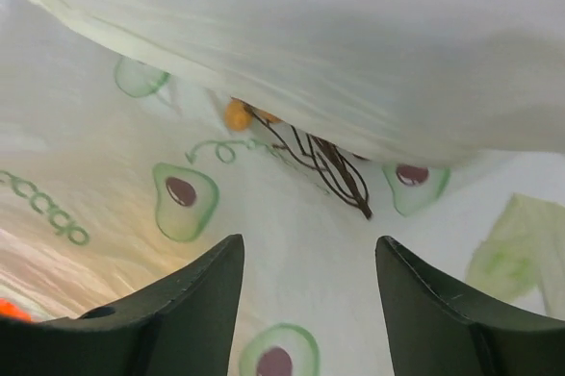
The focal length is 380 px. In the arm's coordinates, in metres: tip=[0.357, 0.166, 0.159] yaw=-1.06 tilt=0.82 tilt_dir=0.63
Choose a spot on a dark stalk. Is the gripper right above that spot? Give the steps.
Dark stalk: pixel (327, 164)
Spot straight below the gripper: (333, 203)
Gap right in the picture ~ -0.004 m
Gap up in the picture ~ 0.029 m
Picture right, in the arm's axes = (cos(yaw), sin(yaw)) = (cos(-1.06), sin(-1.06)) = (0.489, -0.872)
Picture up, in the arm's axes = (-sin(yaw), cos(yaw)) = (0.872, 0.489)
Move = gap right * picture right + gap up * picture up = -0.004 * (0.489, -0.872) + 0.029 * (0.872, 0.489) = (0.023, 0.018) m
Goal = tip + move = (0.357, 0.166) + (0.023, 0.018) = (0.380, 0.184) m
Distance to move = sqrt(0.023**2 + 0.018**2) = 0.029 m
Lined up (within 0.02 m)? 0.029 >= 0.02, so no
